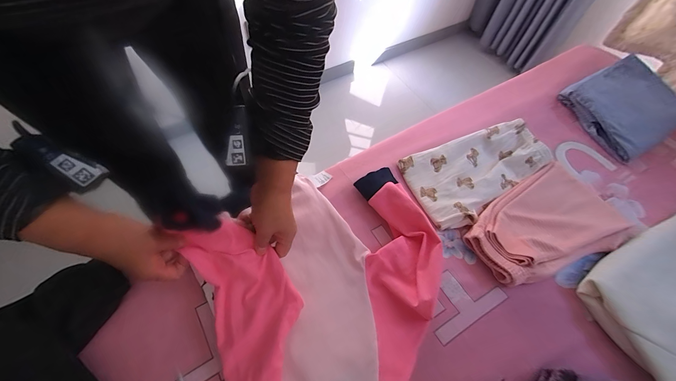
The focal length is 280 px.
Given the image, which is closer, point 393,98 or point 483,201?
point 483,201

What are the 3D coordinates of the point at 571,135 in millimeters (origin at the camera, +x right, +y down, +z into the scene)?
(490, -115, 596)

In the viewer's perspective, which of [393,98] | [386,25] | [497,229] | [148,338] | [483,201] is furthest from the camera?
[393,98]

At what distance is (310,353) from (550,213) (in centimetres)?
44.5

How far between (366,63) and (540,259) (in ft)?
3.779

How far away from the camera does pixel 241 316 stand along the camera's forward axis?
14.37 inches

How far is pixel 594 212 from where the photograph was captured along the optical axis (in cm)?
48.3

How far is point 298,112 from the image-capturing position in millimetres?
328

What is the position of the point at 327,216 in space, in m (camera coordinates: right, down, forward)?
(-0.016, 0.040, 0.449)

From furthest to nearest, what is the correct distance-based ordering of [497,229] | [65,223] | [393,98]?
[393,98]
[497,229]
[65,223]

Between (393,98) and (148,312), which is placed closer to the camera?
(148,312)

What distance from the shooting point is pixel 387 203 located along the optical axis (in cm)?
45.2

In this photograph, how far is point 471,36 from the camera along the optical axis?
4.647 ft

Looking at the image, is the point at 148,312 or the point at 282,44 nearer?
the point at 282,44

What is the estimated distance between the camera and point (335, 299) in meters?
0.406

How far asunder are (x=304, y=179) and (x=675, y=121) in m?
0.799

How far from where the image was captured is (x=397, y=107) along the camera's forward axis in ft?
5.596

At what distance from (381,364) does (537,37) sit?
1446 millimetres

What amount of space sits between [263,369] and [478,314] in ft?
0.999

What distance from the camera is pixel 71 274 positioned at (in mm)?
373

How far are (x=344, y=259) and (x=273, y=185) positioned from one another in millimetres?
161

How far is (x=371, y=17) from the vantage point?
1197mm

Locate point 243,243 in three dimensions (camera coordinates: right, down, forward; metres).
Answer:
(-0.126, 0.071, 0.378)
